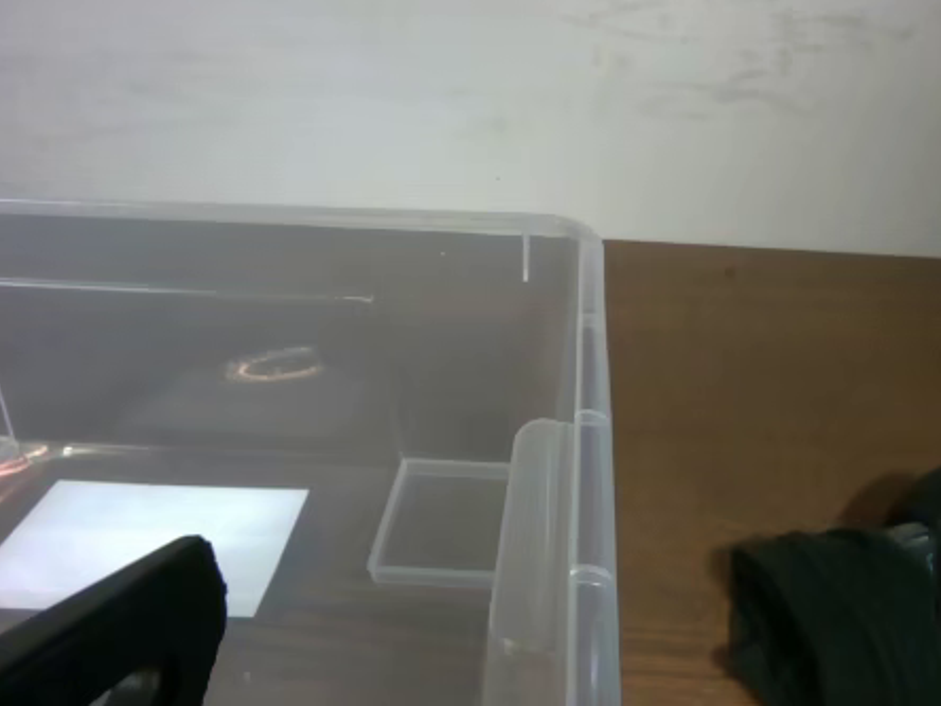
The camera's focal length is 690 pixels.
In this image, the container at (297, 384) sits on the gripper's left.
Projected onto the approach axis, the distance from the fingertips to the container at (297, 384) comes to 21.6 centimetres.
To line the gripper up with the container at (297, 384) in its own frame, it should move 12.3 centimetres to the left and 9.4 centimetres down.
